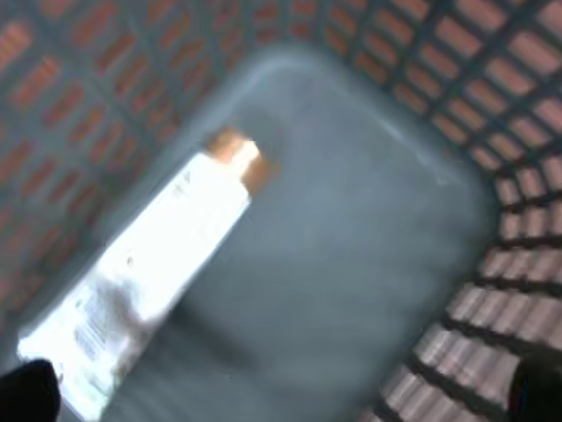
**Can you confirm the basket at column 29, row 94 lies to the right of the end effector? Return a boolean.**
False

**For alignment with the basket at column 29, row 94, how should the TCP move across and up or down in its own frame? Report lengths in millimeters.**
Left 109 millimeters, up 44 millimeters

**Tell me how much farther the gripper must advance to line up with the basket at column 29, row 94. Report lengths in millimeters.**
125 millimeters

